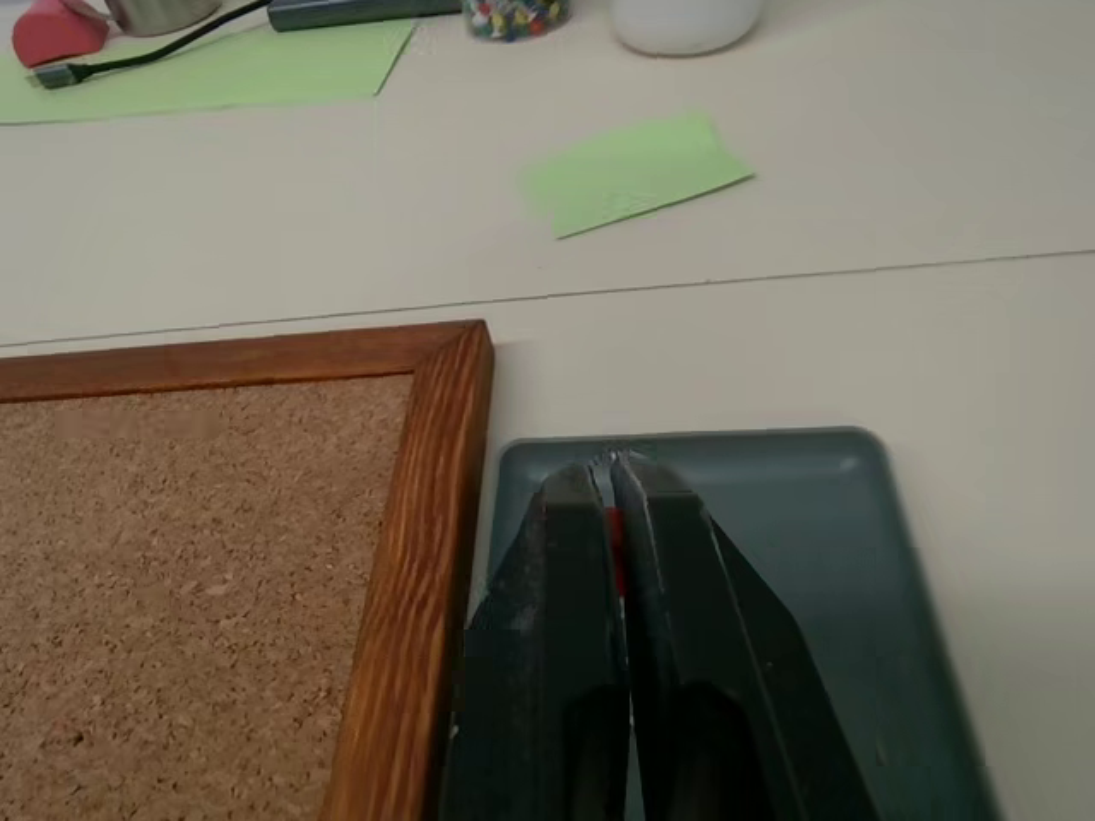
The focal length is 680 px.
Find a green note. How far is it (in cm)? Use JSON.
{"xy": [637, 170], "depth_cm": 26.9}
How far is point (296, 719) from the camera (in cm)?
13.3
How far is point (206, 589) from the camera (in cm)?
15.5
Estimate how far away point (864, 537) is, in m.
0.152
